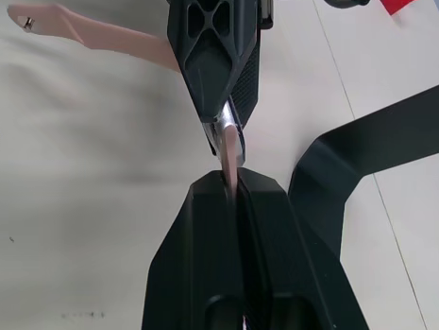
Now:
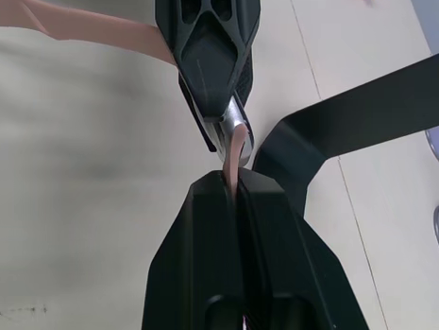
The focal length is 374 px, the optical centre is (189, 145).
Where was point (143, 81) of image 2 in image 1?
[185, 105]
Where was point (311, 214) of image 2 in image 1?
[348, 231]
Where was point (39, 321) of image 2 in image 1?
[97, 326]
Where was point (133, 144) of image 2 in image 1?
[177, 163]
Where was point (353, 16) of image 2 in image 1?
[383, 37]
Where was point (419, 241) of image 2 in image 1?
out of view
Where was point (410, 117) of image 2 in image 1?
out of view
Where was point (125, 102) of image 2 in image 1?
[169, 124]
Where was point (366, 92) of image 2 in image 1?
[401, 110]
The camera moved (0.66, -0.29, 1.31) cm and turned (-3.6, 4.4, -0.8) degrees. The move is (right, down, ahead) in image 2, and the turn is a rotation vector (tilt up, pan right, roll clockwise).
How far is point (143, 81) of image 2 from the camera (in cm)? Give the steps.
Same point in image 1: (185, 105)
Lens distortion: small
With the camera's turn undone = (185, 105) rotated by (3.6, -4.4, 0.8) degrees = (157, 81)
Parallax in x = 157 - 143 = 14 px
Pixels from centre = 157 - 189 = -32 px
Depth = (focal length * move right - pixels from centre * move ahead) / parallax = (374 * 0.66 - (-32) * 1.31) / 14 = (246.84 - (-41.92)) / 14 = 288.76 / 14 = 20.6 cm
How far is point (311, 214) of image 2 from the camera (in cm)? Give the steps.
Same point in image 1: (348, 231)
Lens distortion: small
With the camera's turn undone = (348, 231) rotated by (3.6, -4.4, 0.8) degrees = (312, 206)
Parallax in y = 206 - 214 = -8 px, too small to triangulate
Estimated depth: about 27.2 cm
